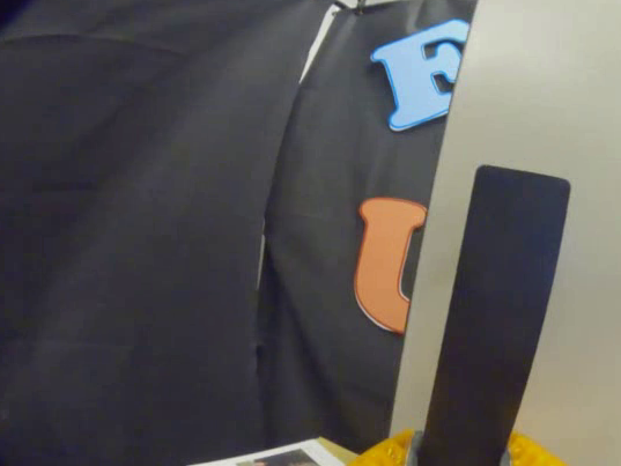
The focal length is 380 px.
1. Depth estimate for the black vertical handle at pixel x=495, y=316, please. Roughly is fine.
About 0.10m.
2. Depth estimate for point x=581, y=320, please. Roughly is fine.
About 0.13m.
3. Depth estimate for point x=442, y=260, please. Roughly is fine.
About 0.16m.
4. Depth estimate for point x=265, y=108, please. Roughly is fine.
About 0.95m.
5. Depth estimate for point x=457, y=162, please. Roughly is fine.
About 0.17m.
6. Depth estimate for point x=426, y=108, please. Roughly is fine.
About 0.79m.
